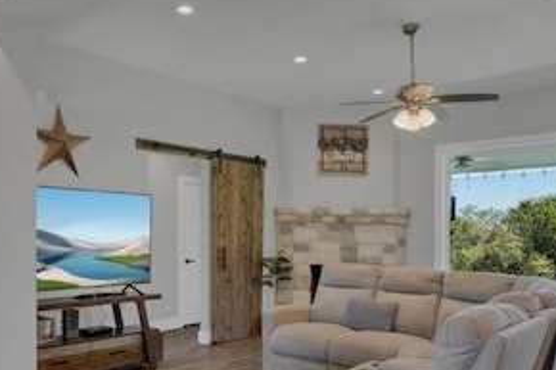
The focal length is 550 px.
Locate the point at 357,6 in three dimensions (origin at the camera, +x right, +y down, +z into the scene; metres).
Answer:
(0.55, -1.24, 4.08)

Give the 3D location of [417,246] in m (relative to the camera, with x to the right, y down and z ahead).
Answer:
(1.70, 0.78, 6.83)

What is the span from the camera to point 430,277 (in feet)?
14.8

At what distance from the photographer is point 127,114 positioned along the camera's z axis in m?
5.35

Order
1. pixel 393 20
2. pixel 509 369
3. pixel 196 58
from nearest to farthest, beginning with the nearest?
pixel 509 369, pixel 393 20, pixel 196 58

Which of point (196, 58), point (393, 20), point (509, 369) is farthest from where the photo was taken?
point (196, 58)

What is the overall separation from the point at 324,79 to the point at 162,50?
1.81m

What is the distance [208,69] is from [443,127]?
3039 millimetres

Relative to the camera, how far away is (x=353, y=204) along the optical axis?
691 centimetres

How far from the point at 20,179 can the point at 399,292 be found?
3.04m

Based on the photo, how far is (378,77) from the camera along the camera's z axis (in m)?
5.89

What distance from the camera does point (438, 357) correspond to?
1.94 metres

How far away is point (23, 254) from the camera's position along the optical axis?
116 inches

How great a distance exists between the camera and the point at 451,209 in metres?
6.86

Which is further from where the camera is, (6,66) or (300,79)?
(300,79)

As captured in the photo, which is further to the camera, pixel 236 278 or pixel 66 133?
pixel 236 278

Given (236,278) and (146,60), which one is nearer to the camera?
(146,60)

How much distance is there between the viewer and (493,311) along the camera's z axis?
2.06m

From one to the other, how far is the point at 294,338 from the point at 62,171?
2.45 m

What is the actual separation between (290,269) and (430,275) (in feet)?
8.36

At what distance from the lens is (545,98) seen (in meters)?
6.30

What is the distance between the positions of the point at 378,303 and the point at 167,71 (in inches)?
122

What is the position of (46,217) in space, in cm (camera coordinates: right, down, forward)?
(-193, 28, 446)
